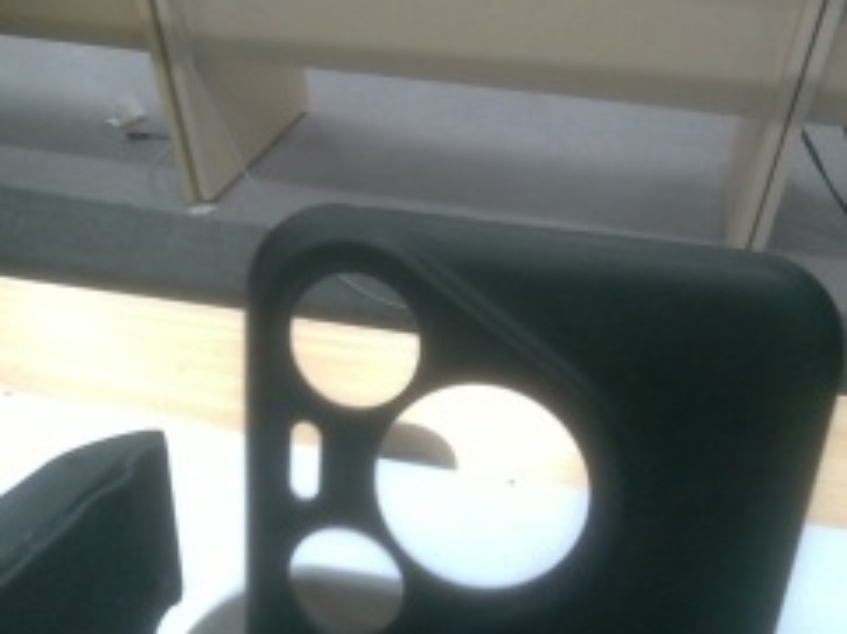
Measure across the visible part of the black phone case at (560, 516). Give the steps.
Actual span ≈ 7.5 cm
Edge pixels: (250, 516), (803, 516)
Span in the image = 803 - 250 = 553 px
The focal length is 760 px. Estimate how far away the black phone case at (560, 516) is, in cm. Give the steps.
Distance = focal length * actual span / span in the image = 760 * 7.5 / 553 = 10.3 cm
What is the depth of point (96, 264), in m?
1.542
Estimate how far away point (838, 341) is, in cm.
9.2
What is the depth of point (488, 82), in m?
1.434
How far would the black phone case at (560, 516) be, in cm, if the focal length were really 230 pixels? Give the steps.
Distance = focal length * actual span / span in the image = 230 * 7.5 / 553 = 3.1 cm
